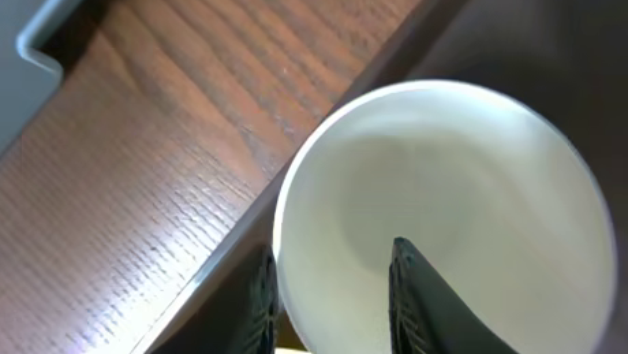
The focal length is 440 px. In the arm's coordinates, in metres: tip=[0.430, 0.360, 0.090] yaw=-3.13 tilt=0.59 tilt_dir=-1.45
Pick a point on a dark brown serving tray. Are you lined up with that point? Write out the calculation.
Dark brown serving tray: at (590, 11)
Spot straight below the gripper: (339, 235)
Error right in the image ≈ 0.106 m
Error up in the image ≈ 0.094 m
Image right, in the arm's axes = (cos(yaw), sin(yaw)) = (cos(-3.13), sin(-3.13)) = (-1.000, -0.012)
Image up, in the arm's axes = (-sin(yaw), cos(yaw)) = (0.012, -1.000)
Move = error right × image right + error up × image up = 0.106 × (-1.000, -0.012) + 0.094 × (0.012, -1.000) = (-0.105, -0.095) m
Target = tip + move = (0.430, 0.360) + (-0.105, -0.095) = (0.325, 0.265) m
Distance to move = √((-0.105)² + (-0.095)²) = 0.142 m
Lined up (within 0.02 m)? 0.142 ≥ 0.02, so no
